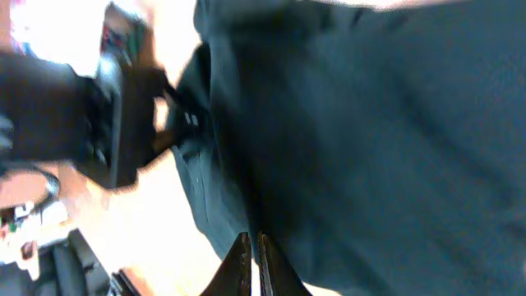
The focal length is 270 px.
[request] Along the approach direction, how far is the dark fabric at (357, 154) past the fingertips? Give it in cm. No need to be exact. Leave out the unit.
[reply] 9
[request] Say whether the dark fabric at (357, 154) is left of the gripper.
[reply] no
